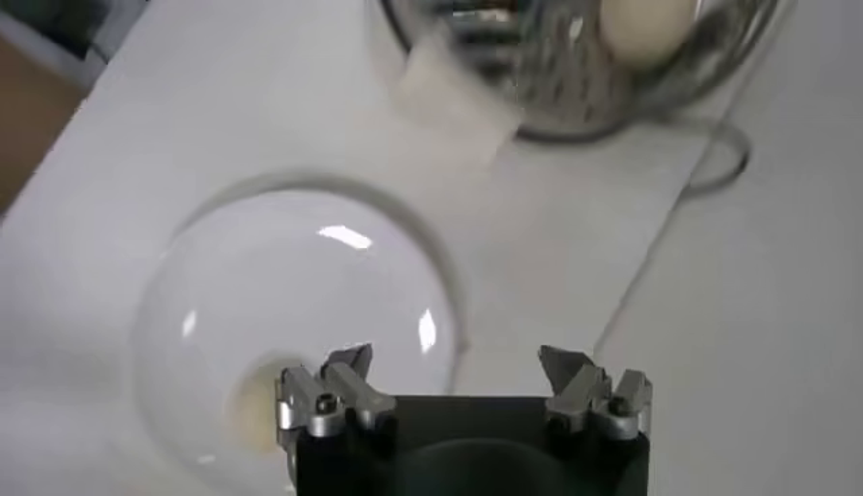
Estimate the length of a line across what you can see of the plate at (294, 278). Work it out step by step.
Physical size ≈ 31.5 cm
Opposite edges: (141, 419), (418, 245)
Size in the image = √((418 - 141)² + (419 - 245)²) = 327 px
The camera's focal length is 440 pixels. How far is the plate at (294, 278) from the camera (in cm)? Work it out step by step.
Distance from the camera = focal length · physical size / size in the image = 440 · 31.5 / 327 = 42.4 cm
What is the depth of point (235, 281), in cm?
43.1
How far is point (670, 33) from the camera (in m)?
0.332
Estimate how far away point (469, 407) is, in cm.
15.9
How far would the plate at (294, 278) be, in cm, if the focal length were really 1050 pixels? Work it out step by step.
Distance from the camera = focal length · physical size / size in the image = 1050 · 31.5 / 327 = 101.1 cm
